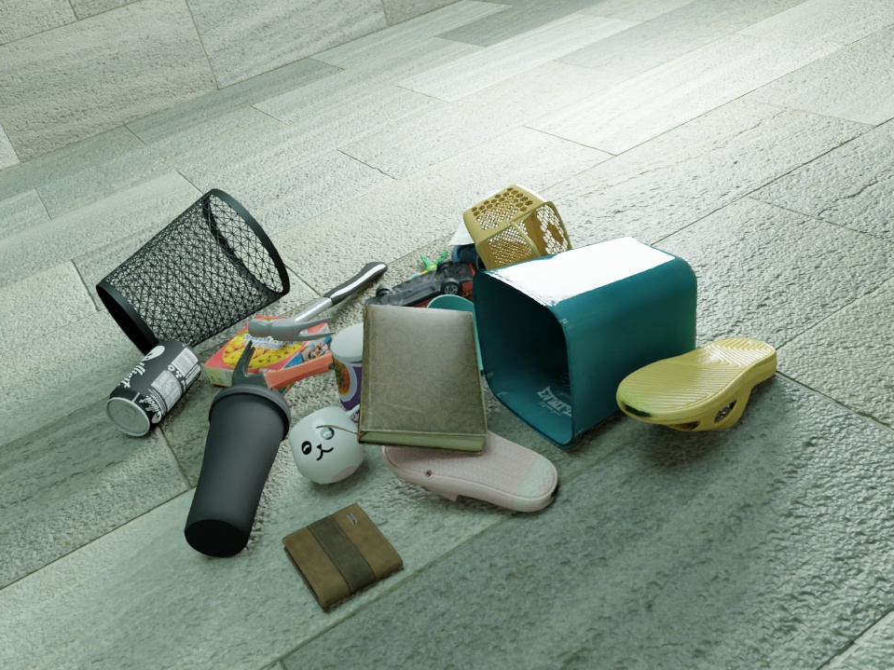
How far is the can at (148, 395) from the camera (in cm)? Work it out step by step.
Edges: (190, 348), (117, 427)
Real span across the line of sight ≈ 16.1 cm
Apparent span = sqrt((190 - 117)^2 + (427 - 348)^2) = 108 px
Focal length ≈ 860 px
Distance from the camera = focal length * real span / apparent span = 860 * 16.1 / 108 = 128.2 cm
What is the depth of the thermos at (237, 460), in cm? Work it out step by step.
Edges: (259, 385), (203, 554)
Real span across the line of sight ≈ 22.0 cm
Apparent span = sqrt((259 - 203)^2 + (554 - 385)^2) = 178 px
Distance from the camera = focal length * real span / apparent span = 860 * 22.0 / 178 = 106.3 cm
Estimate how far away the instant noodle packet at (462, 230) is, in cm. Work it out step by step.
Edges: (493, 190), (459, 245)
Real span across the line of sight ≈ 11.0 cm
Apparent span = sqrt((493 - 459)^2 + (245 - 190)^2) = 65 px
Distance from the camera = focal length * real span / apparent span = 860 * 11.0 / 65 = 145.5 cm
